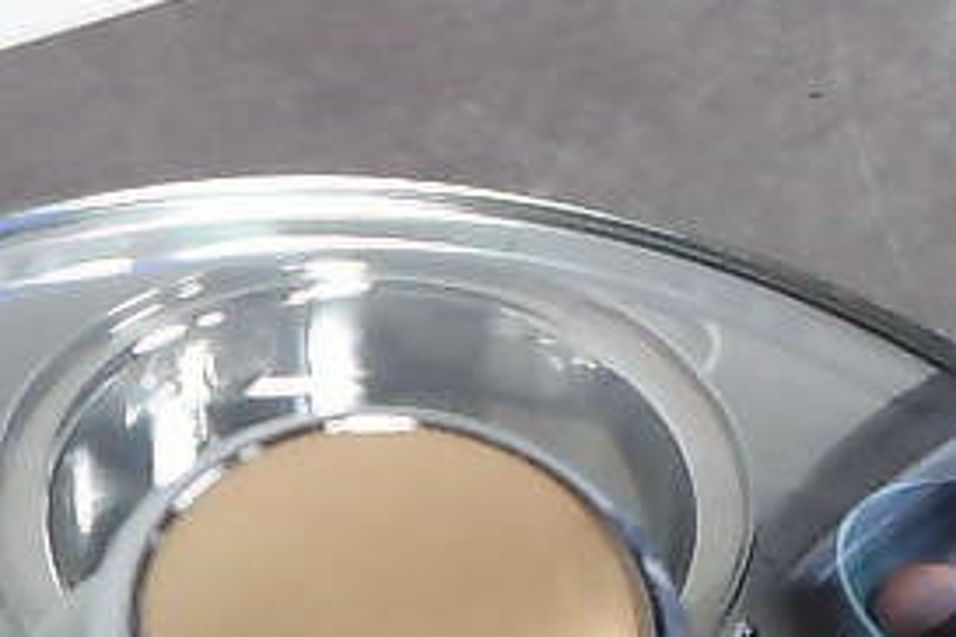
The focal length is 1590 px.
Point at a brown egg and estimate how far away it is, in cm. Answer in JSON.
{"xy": [926, 593], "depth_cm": 53.4}
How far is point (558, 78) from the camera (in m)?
0.89
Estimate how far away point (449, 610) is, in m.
0.11
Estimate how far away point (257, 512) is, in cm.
11.4
